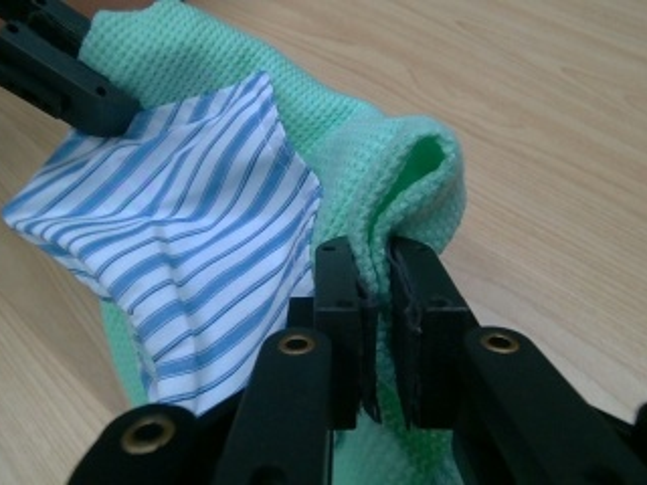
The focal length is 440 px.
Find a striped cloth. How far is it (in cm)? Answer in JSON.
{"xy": [168, 209], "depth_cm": 15.5}
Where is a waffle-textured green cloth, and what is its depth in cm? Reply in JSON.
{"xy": [168, 53], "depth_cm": 14.2}
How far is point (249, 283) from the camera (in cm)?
13.2
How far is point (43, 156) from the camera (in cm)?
23.9
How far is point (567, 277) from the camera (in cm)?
19.3
